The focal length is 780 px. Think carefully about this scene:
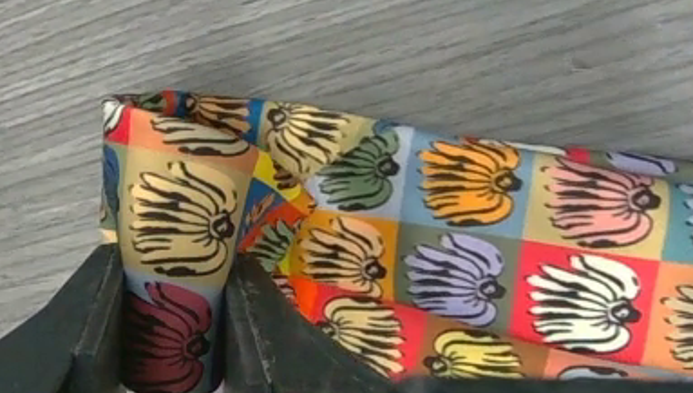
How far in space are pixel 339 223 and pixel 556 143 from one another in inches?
1.76

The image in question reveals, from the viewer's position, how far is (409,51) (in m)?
0.167

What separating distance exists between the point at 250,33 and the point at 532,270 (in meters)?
0.076

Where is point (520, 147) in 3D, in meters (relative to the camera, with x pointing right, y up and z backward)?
(0.031, 0.009, -0.155)

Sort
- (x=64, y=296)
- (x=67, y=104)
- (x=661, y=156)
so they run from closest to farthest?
1. (x=64, y=296)
2. (x=661, y=156)
3. (x=67, y=104)

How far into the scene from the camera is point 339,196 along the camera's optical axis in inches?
6.29

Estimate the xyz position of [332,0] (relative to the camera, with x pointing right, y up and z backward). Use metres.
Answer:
(-0.003, 0.042, -0.169)

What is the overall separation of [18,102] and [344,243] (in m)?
0.088

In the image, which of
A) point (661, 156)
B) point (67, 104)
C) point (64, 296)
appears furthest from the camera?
point (67, 104)

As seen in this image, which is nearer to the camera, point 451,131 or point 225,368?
point 225,368

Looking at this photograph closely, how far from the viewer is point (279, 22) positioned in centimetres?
17.0

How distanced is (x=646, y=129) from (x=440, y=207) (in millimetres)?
41

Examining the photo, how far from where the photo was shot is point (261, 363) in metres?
0.092

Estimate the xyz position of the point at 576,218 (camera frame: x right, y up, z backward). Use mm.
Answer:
(40, -4, -150)

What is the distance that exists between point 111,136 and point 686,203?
9.9cm

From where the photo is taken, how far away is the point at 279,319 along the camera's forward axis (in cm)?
10.7

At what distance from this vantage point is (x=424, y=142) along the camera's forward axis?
6.21 inches

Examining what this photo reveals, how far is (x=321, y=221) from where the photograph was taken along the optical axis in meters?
0.160

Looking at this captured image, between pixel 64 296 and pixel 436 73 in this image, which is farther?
pixel 436 73

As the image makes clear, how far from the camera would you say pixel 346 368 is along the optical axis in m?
0.092

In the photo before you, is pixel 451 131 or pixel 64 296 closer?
pixel 64 296

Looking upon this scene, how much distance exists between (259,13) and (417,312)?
2.81 inches

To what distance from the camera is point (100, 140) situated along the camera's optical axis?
6.98 inches
